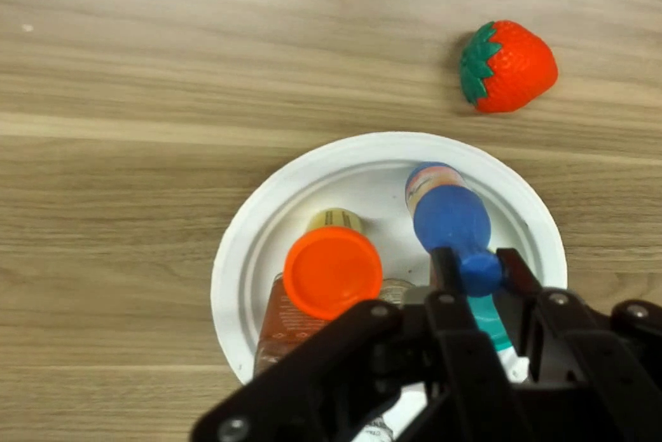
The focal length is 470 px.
Looking at the strawberry, how wide is it, in millimetres? No need to be exact. Tell me briefly.
Answer:
Roughly 45 millimeters.
Estimate the distance that separates the white plate located at (x=348, y=175) and the strawberry located at (x=509, y=73). Give it in millimetres. No need to be exact. Tell me briefly.
Answer:
I'd say 102 millimeters.
